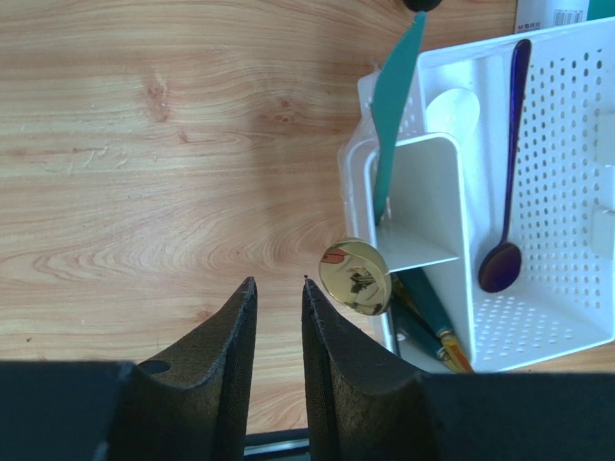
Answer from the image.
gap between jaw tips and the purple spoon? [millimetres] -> The fingertips are 264 millimeters from the purple spoon.
